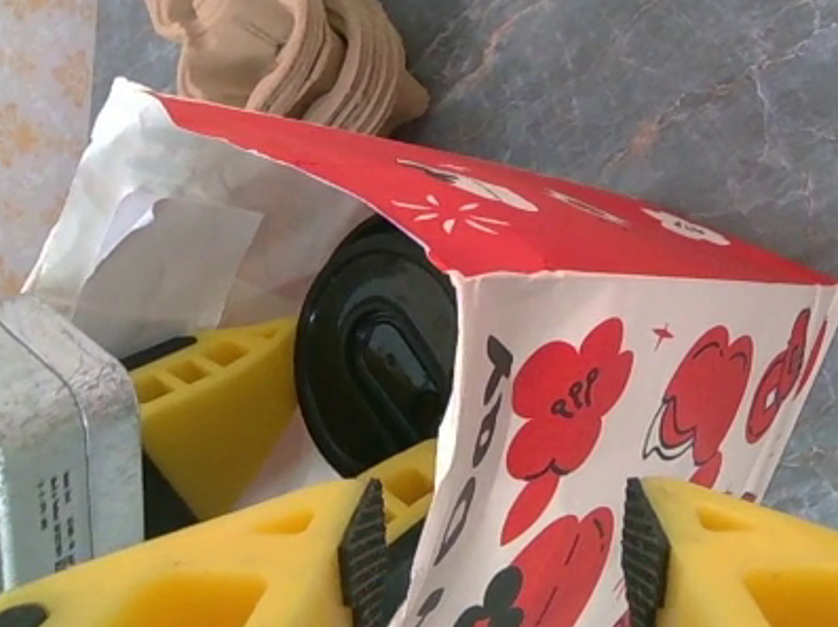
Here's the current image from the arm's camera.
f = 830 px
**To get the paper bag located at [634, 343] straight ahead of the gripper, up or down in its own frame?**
down

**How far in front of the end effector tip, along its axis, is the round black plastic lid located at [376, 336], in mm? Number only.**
122

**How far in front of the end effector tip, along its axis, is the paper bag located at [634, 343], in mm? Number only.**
88

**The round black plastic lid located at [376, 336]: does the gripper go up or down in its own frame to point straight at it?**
down

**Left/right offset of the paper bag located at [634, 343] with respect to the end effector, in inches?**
right 1.2

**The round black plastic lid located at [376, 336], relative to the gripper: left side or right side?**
left

